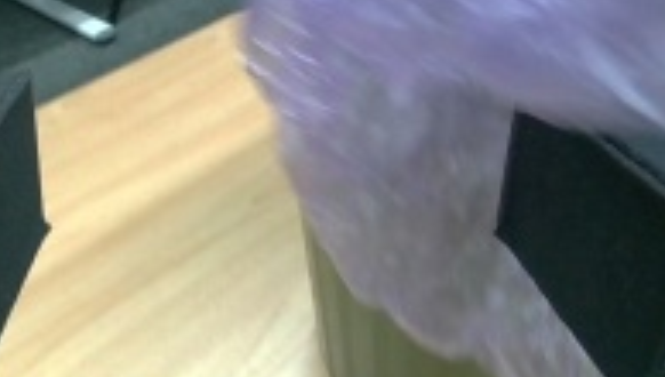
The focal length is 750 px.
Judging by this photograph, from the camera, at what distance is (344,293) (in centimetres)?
28.1

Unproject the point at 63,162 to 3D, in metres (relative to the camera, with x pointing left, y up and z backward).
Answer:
(0.168, 0.015, -0.446)

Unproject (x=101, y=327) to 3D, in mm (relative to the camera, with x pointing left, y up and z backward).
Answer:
(110, -66, -349)

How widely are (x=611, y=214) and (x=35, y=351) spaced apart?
312 millimetres

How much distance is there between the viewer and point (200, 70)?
21.01 inches

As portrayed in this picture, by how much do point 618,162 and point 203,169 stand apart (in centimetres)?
37.8

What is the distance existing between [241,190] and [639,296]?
35.9 cm

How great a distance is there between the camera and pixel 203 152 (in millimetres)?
457

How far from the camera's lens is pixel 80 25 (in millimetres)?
1876

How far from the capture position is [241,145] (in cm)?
46.2

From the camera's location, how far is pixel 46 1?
1.985 metres

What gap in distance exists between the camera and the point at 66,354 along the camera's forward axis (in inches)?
13.20

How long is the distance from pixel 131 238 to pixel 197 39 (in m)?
0.227

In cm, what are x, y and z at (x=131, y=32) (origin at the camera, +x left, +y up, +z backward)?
(53.6, 41.6, -191.1)

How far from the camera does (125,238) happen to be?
1.297 feet

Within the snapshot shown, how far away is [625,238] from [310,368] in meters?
0.270

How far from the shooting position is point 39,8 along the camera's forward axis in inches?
77.15

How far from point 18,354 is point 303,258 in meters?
0.145
